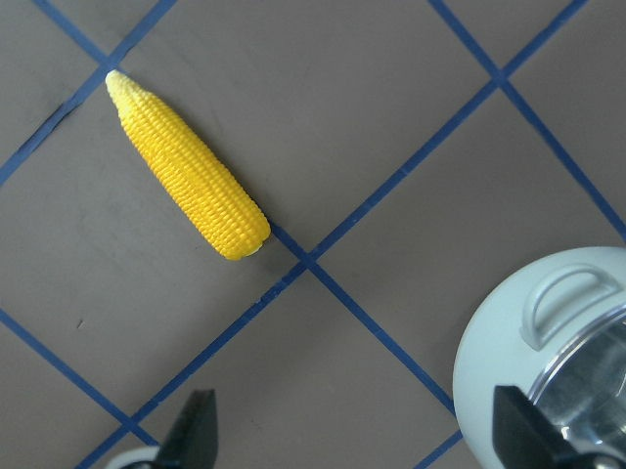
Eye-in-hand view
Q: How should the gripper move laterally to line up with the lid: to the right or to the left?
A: right
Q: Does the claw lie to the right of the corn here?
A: yep
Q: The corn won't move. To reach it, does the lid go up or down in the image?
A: up
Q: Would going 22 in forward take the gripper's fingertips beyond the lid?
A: yep
